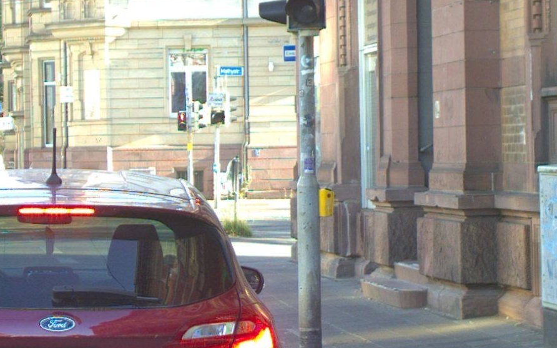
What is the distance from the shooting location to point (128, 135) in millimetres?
65532

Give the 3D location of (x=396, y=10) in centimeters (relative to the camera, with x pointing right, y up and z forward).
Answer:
(114, 157, 2078)

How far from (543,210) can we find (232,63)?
49307mm

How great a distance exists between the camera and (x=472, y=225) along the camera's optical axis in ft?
57.4

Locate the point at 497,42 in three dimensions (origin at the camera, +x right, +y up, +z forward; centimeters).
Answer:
(178, 106, 1754)

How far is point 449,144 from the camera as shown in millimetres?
20397

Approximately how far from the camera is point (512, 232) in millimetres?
17424

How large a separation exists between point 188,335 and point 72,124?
65111 millimetres

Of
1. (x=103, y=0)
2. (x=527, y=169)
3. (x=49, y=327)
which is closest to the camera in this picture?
(x=49, y=327)

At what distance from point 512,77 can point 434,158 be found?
2854mm

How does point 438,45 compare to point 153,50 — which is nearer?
point 438,45

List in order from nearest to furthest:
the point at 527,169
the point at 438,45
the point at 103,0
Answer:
the point at 527,169, the point at 438,45, the point at 103,0

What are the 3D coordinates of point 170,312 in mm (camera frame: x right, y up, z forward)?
(-349, -443, 6883)

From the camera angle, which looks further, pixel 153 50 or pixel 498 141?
pixel 153 50

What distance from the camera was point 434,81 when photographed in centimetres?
2027

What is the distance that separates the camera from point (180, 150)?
215ft

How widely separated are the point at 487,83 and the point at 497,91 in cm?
11

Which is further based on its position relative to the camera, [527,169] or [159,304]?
[527,169]

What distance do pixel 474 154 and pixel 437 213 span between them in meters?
2.44

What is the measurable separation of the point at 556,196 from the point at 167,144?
49.3 metres

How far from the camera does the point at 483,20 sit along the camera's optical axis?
57.4ft

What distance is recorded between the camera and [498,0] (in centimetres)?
1751

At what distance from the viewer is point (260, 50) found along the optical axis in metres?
65.6
